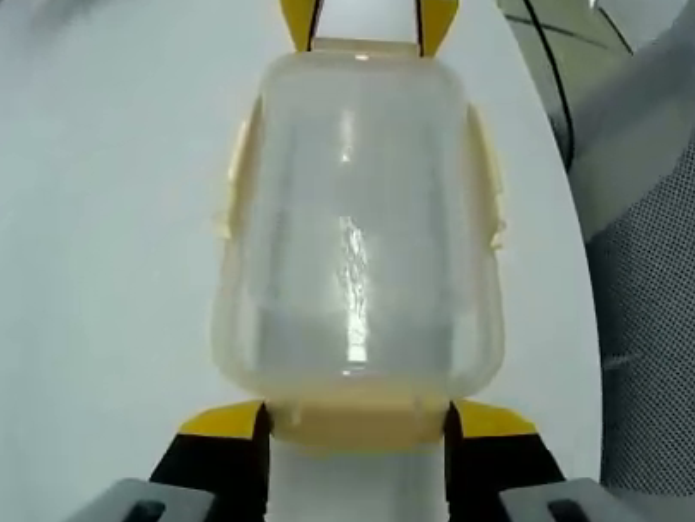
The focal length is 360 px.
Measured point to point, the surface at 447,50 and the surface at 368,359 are 0.29 m apart.
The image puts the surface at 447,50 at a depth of 0.30 m.
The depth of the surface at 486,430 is 0.09 m.
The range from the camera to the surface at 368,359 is 0.18 m.
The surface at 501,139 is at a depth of 0.26 m.
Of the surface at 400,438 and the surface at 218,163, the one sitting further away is the surface at 218,163.
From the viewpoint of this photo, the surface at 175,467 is 0.07 m away.
